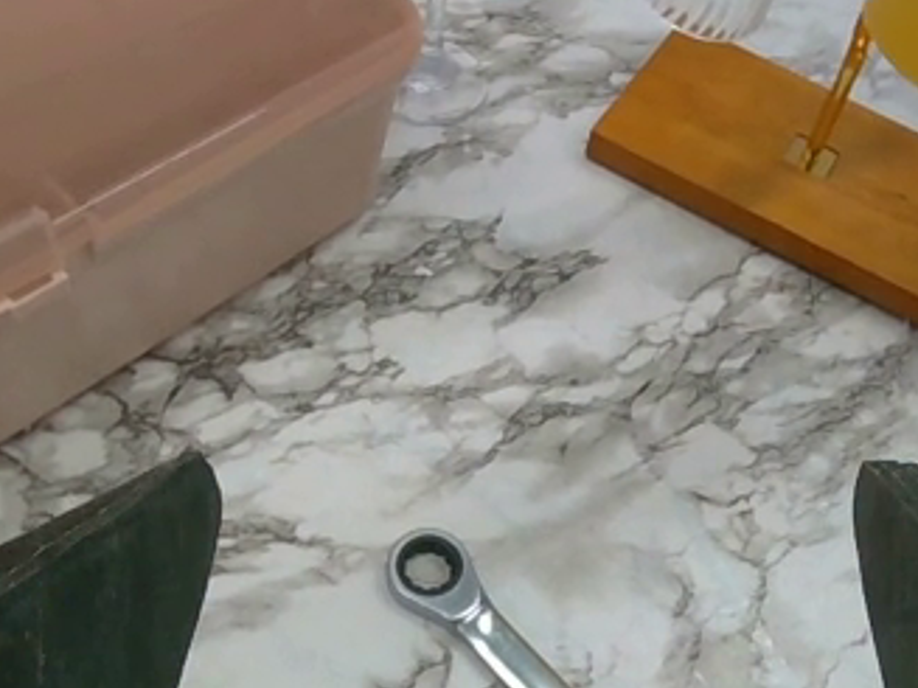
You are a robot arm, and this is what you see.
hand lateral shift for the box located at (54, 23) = 15.0 cm to the left
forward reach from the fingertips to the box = 19.8 cm
